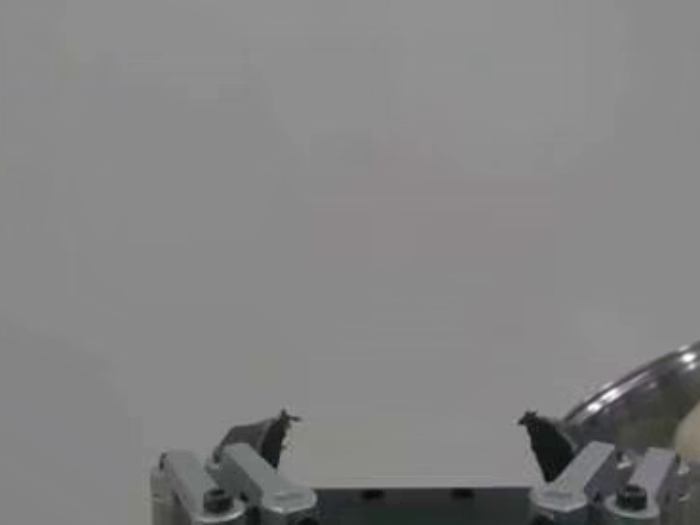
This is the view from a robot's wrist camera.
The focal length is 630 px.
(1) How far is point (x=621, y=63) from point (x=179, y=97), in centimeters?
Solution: 53.6 centimeters.
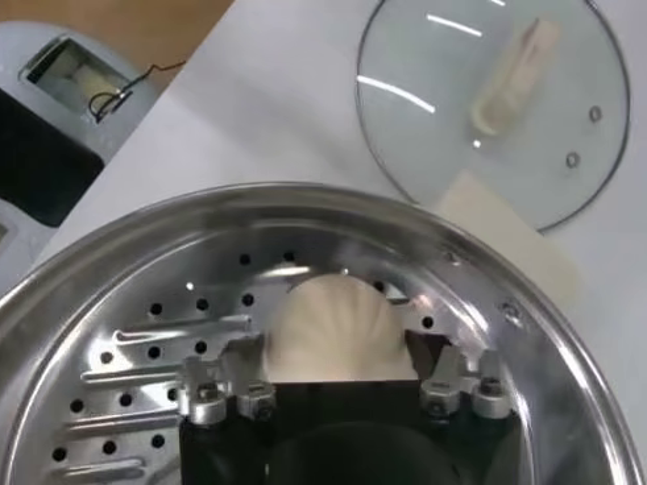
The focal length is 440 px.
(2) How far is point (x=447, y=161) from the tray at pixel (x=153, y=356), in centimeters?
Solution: 29.9 centimeters.
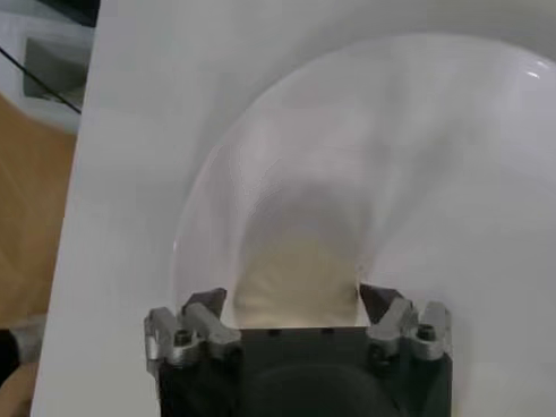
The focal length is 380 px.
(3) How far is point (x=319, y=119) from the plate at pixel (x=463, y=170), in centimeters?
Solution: 10.2 centimeters.
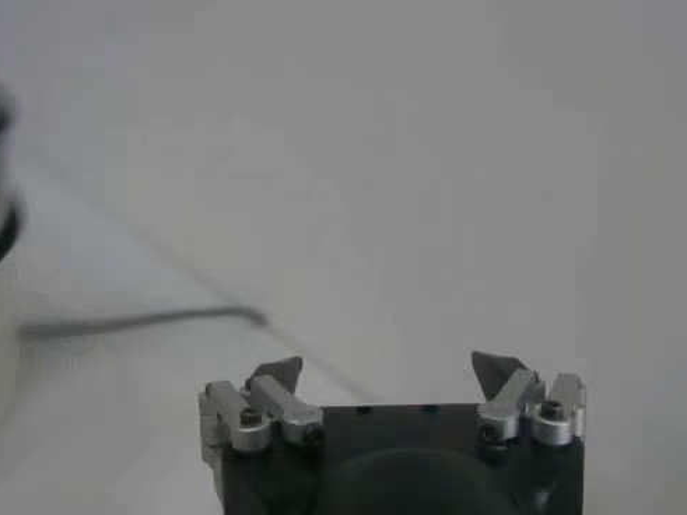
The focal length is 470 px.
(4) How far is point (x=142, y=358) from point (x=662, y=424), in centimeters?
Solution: 44.2 centimeters.
